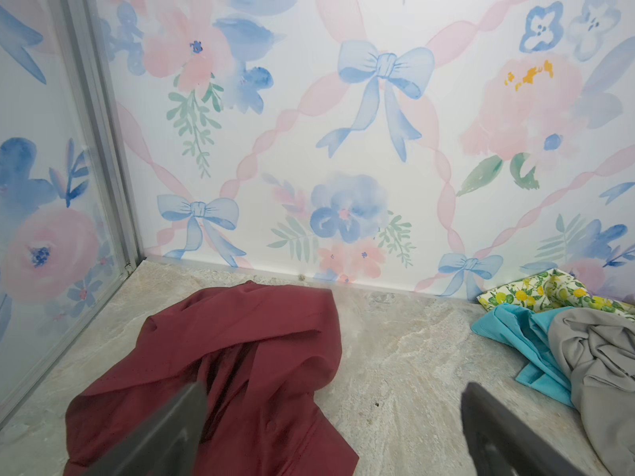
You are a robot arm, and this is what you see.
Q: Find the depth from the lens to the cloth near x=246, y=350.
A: 29.2 centimetres
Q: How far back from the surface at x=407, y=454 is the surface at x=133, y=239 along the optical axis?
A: 19.3 centimetres
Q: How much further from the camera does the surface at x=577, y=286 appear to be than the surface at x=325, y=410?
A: 16.9 centimetres
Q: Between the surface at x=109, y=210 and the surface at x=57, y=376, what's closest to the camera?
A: the surface at x=57, y=376
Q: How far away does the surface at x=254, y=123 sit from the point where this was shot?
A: 43.5 centimetres
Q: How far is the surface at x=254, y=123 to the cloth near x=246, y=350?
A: 31.8 centimetres
